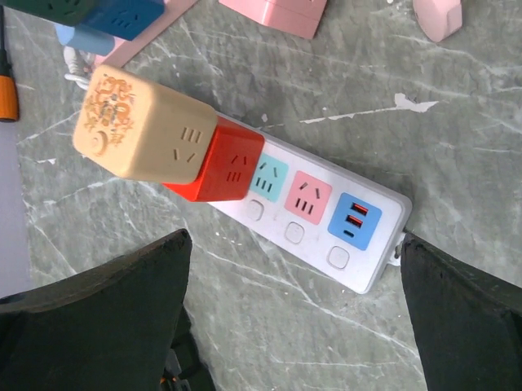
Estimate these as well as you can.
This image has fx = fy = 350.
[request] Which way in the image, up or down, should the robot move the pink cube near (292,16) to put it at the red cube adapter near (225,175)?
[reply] down
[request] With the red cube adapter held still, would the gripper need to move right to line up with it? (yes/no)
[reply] no
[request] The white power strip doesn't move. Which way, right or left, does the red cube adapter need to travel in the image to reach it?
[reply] right
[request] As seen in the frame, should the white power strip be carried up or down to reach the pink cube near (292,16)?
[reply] up
